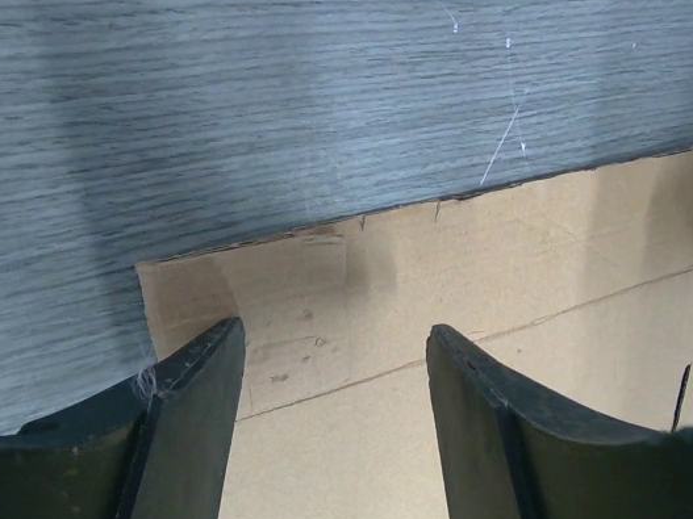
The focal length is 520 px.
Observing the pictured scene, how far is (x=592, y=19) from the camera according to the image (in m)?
0.17

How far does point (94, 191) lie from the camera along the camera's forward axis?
0.12 metres

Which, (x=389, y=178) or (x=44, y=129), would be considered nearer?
(x=44, y=129)

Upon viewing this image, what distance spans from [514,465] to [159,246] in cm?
10.1

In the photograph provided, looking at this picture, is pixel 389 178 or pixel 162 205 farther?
pixel 389 178

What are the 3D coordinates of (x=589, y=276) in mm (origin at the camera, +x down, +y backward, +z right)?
(7, -214, 101)

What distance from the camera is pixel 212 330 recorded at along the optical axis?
0.432 ft

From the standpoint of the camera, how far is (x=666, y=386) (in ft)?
0.89

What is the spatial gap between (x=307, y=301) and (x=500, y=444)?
88 mm

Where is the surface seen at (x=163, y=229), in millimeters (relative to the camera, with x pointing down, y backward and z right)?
(-8, -134, -48)

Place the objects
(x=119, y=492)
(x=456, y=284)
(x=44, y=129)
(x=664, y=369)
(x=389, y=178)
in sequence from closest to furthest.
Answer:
(x=119, y=492), (x=44, y=129), (x=389, y=178), (x=456, y=284), (x=664, y=369)

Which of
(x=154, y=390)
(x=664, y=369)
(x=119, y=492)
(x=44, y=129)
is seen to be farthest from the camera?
(x=664, y=369)

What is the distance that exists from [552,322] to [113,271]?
0.555ft

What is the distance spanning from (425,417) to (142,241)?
126mm

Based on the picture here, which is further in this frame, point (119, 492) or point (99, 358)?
point (99, 358)

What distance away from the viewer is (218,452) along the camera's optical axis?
120 millimetres

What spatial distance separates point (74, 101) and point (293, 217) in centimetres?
6.2

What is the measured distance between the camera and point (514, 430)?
0.08 m

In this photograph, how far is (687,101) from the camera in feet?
0.67

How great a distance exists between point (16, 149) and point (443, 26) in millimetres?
117

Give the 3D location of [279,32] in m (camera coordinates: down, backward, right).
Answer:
(-0.058, -0.130, -0.017)

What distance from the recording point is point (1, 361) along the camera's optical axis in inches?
5.02

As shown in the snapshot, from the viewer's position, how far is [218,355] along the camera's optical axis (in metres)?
0.12
